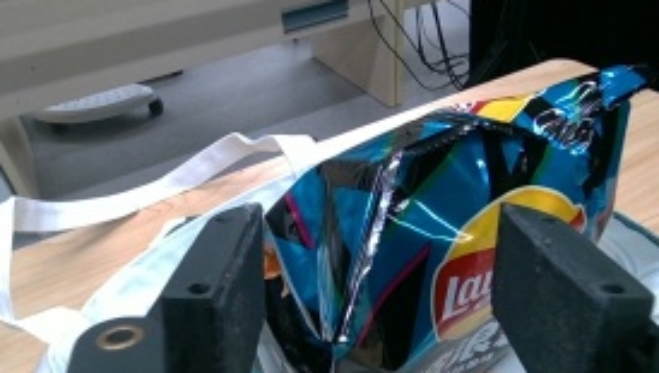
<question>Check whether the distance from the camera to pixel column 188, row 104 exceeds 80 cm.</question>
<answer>Yes.</answer>
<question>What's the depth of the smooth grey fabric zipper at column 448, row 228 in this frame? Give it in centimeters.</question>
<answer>This image doesn't seem to have a smooth grey fabric zipper in it.</answer>
